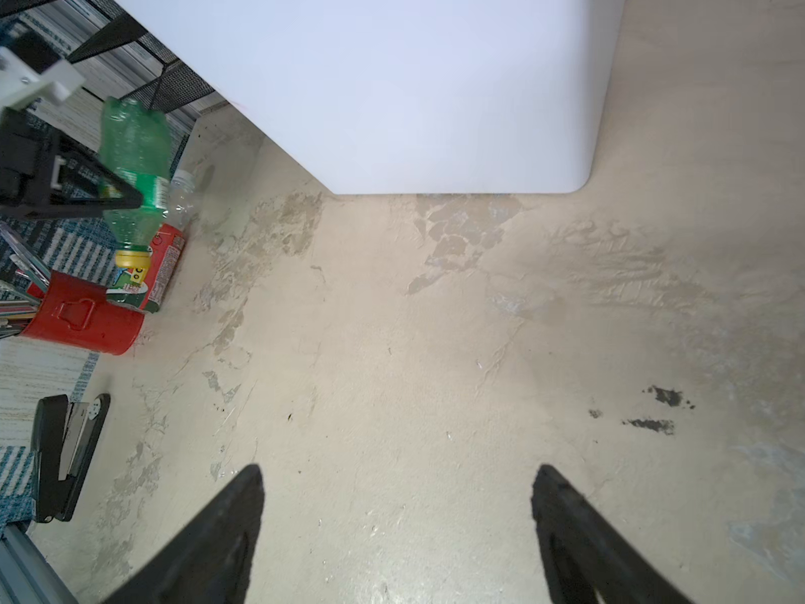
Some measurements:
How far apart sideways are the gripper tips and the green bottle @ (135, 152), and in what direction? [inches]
left 11.5

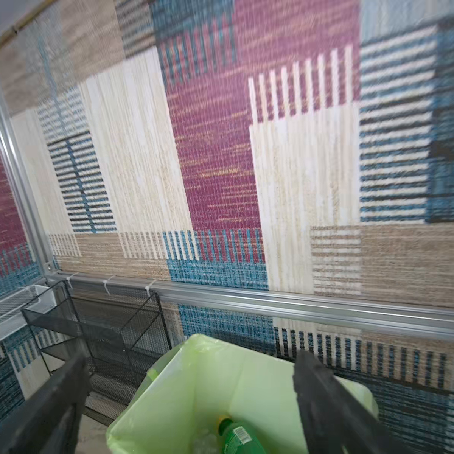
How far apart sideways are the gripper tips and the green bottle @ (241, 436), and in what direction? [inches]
right 3.2

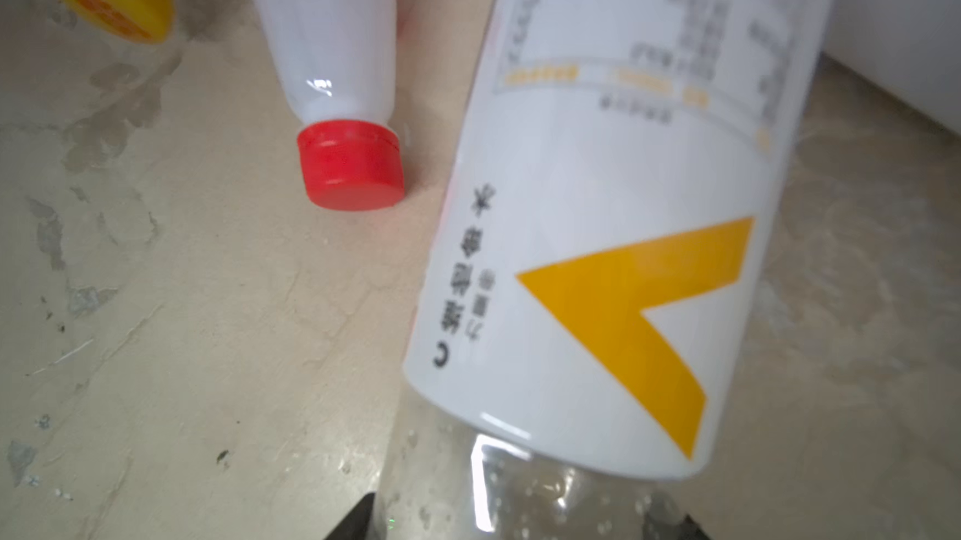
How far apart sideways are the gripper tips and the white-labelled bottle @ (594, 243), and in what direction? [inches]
right 0.4

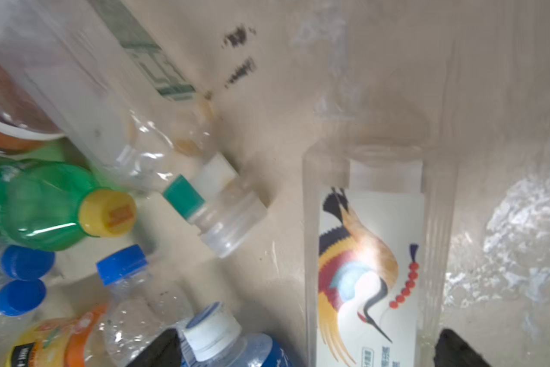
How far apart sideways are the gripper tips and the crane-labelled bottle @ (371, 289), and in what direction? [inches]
right 1.1

